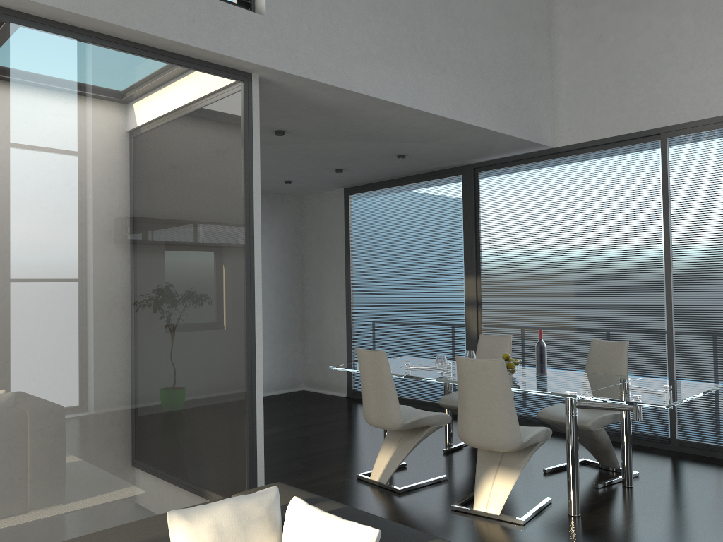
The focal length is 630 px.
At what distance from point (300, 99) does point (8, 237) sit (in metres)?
2.16

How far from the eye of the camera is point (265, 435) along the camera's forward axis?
5.98 metres

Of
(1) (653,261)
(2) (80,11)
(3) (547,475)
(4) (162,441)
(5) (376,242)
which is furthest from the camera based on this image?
(5) (376,242)

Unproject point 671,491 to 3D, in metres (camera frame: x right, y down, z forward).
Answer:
(2.06, 1.47, 4.16)

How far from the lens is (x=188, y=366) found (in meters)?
3.44

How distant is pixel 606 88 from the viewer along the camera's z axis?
221 inches

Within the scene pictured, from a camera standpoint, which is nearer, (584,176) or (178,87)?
(178,87)

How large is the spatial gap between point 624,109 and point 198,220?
3.95 m

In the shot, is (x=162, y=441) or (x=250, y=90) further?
(x=250, y=90)

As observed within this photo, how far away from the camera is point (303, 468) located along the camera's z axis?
16.0 ft

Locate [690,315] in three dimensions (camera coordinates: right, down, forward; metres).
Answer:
(2.68, 0.36, 5.10)

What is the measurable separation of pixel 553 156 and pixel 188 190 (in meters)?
3.84

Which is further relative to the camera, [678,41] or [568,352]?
[568,352]

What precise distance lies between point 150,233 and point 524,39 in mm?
3996

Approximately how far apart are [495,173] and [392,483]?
11.3ft

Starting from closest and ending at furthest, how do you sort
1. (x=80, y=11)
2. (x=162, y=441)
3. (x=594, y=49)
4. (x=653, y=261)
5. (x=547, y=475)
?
(x=80, y=11) < (x=162, y=441) < (x=547, y=475) < (x=653, y=261) < (x=594, y=49)

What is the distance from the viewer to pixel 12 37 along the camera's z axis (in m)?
2.88

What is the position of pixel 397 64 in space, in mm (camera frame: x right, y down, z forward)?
(260, -1477, 4479)

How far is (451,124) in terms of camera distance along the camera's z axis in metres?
5.06

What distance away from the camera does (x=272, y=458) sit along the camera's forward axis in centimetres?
517

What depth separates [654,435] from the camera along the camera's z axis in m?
5.30

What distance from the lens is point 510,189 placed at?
6318 mm

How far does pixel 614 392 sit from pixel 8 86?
3.62m
